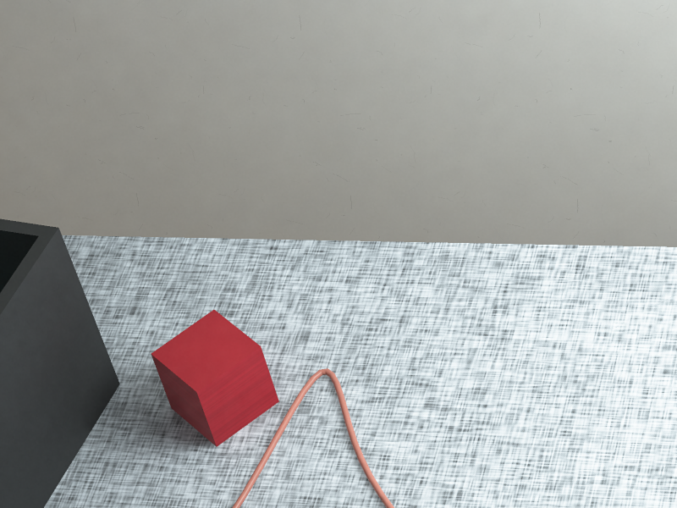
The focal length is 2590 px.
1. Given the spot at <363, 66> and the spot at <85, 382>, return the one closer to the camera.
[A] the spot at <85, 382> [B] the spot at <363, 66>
[A] the spot at <85, 382>
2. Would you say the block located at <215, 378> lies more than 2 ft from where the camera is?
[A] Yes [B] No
[A] Yes
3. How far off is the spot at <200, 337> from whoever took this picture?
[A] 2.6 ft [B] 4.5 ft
[B] 4.5 ft
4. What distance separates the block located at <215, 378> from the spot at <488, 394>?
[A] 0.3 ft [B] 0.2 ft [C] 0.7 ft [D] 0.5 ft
[D] 0.5 ft
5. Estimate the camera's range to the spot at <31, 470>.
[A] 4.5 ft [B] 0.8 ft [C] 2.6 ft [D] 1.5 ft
[A] 4.5 ft
